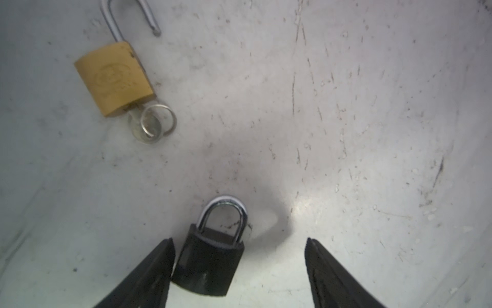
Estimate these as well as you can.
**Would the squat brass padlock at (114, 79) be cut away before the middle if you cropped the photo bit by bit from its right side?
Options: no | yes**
no

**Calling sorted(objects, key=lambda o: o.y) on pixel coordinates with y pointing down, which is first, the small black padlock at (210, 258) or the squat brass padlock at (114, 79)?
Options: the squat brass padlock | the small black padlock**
the squat brass padlock

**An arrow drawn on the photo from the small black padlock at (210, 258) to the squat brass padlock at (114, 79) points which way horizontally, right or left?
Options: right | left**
left

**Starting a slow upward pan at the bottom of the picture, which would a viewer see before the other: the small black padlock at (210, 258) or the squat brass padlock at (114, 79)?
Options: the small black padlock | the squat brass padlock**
the small black padlock

